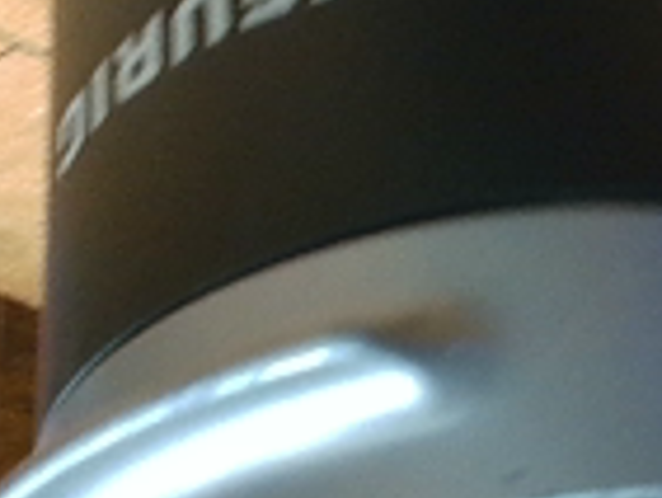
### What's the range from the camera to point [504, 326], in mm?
about 144 millimetres

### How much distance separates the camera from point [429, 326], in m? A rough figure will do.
about 0.14 metres

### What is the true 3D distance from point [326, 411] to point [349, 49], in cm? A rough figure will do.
about 5 centimetres

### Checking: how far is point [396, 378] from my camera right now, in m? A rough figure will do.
about 0.14 metres

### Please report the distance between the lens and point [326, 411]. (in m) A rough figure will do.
about 0.14 metres

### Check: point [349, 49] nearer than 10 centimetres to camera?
no

